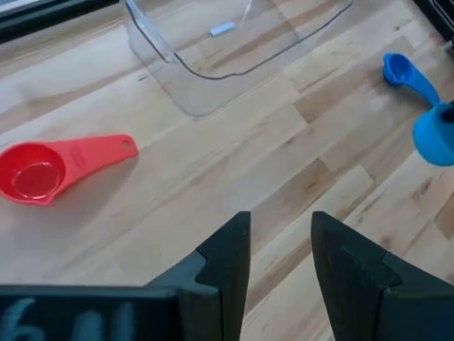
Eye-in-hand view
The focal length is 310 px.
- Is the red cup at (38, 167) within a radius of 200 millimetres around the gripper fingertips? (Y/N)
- N
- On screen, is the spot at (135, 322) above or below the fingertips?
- below
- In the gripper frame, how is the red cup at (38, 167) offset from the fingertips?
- left 234 millimetres, then down 44 millimetres, then forward 195 millimetres
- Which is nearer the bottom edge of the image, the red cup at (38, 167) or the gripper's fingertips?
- the gripper's fingertips
